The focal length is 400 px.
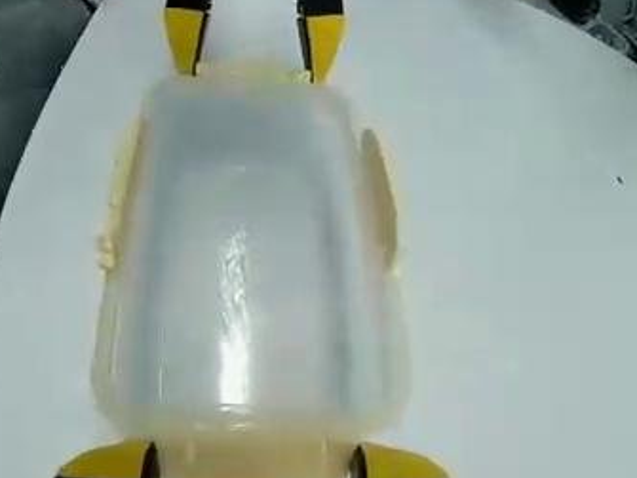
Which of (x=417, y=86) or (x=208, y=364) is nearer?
(x=208, y=364)

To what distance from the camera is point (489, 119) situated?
0.361 meters

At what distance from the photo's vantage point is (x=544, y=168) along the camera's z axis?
1.129ft

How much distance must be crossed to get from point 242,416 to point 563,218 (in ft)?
1.027

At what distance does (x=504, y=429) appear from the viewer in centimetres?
20.6

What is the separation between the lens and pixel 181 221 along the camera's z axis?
0.213 m

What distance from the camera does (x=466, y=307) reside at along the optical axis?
0.243 m

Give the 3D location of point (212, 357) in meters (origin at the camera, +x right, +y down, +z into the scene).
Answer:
(-0.048, 0.055, 0.175)

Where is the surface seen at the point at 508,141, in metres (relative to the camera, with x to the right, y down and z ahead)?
(0.186, -0.092, 0.349)

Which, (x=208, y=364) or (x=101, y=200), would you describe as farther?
(x=101, y=200)

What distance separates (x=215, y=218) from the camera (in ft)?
0.718

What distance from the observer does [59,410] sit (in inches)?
6.19

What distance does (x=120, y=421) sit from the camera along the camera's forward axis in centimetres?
15.5

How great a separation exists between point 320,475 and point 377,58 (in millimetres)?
368

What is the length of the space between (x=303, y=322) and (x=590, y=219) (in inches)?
12.23

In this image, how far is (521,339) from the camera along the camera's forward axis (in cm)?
24.0

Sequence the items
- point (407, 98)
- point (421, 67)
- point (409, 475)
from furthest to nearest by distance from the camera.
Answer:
point (421, 67), point (407, 98), point (409, 475)

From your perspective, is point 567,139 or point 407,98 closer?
point 407,98

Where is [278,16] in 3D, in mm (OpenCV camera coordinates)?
(-34, -240, 383)

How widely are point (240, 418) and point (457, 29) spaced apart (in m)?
0.523

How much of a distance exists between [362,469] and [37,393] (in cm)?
16.9

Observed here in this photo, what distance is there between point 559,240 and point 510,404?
0.507ft

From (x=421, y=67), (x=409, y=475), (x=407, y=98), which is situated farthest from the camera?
(x=421, y=67)
